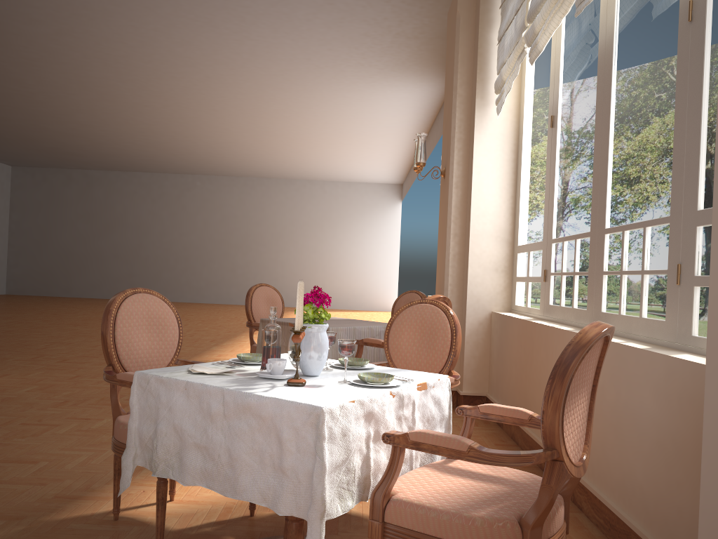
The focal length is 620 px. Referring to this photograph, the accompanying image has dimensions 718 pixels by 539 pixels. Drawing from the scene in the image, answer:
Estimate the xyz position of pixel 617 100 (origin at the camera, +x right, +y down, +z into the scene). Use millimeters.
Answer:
(1259, -858, 3029)

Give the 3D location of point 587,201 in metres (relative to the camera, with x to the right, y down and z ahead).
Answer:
(1.24, -0.41, 3.36)

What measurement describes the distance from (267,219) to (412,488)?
18127mm

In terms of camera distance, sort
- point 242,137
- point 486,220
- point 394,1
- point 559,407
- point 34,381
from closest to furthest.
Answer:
point 559,407 → point 486,220 → point 34,381 → point 394,1 → point 242,137

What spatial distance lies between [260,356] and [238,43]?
22.1 ft

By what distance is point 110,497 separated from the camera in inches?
108

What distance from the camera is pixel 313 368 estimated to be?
2.06m

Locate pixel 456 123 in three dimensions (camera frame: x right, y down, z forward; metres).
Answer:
(0.79, -1.25, 5.06)

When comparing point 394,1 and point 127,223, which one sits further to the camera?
point 127,223

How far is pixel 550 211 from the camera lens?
3970mm

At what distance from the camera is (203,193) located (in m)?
19.5

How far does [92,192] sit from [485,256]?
17.5 metres

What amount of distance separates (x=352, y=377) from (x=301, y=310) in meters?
0.35

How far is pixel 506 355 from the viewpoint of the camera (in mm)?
4338

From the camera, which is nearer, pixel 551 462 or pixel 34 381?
pixel 551 462

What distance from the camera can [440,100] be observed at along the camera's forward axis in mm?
10283

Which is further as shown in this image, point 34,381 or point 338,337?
point 34,381

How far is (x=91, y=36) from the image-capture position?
8100 millimetres

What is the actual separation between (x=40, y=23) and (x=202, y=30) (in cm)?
203

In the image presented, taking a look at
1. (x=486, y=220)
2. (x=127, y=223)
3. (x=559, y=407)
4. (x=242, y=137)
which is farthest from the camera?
(x=127, y=223)

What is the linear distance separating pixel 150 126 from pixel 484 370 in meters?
10.6

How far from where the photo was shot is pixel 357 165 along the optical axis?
1663 centimetres

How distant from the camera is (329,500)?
164cm
